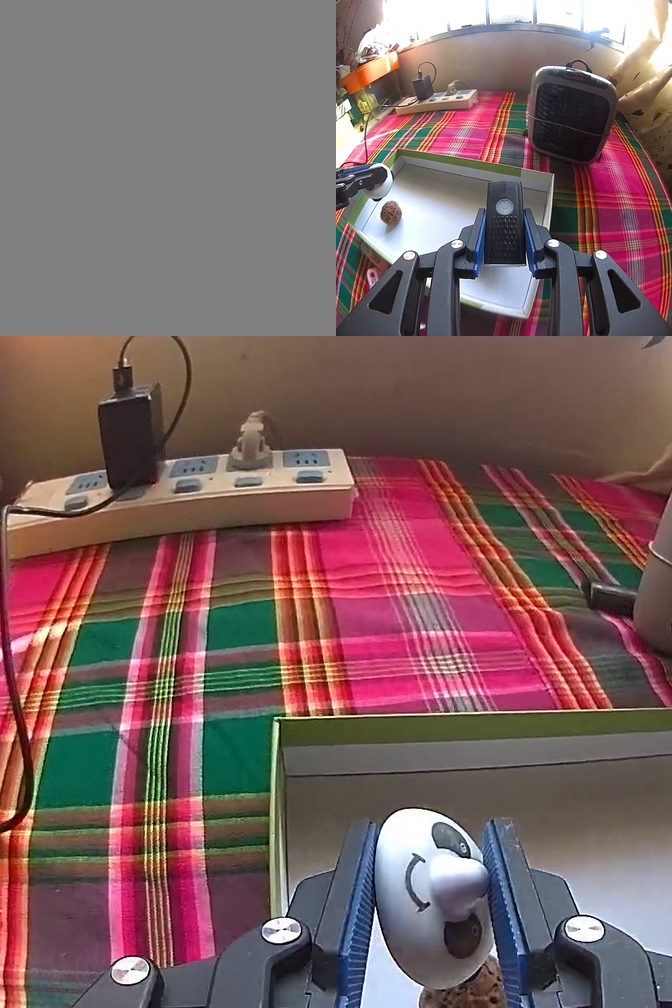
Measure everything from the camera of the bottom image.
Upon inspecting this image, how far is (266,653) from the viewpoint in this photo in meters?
0.238

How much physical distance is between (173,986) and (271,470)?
0.322 meters

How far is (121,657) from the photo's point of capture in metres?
0.235

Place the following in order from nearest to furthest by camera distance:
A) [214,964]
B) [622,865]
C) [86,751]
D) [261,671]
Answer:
[214,964] < [622,865] < [86,751] < [261,671]

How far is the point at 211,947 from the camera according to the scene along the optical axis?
145mm

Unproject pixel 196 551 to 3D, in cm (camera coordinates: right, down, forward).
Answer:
(-8.8, -7.4, 30.1)

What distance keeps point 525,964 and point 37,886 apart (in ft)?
0.565

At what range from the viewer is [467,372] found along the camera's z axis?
1.325 ft

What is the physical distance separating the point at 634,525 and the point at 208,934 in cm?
43.9

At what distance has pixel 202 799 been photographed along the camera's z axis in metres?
0.183

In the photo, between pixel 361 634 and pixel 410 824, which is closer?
pixel 410 824

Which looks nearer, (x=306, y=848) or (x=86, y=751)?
(x=306, y=848)

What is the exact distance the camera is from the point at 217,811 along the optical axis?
0.589 ft

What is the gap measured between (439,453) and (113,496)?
1.020ft

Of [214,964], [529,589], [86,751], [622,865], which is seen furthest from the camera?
[529,589]

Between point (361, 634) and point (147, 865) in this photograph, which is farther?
point (361, 634)

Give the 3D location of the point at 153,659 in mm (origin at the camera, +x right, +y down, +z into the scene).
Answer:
(-89, -7, 235)

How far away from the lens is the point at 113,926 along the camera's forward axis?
0.147 m

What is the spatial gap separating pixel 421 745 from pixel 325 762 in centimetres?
3.5

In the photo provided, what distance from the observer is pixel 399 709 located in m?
0.216

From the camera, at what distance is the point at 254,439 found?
1.062ft

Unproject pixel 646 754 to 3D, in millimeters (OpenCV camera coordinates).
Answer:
(139, 36, 194)

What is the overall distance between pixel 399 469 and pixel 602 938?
15.74 inches
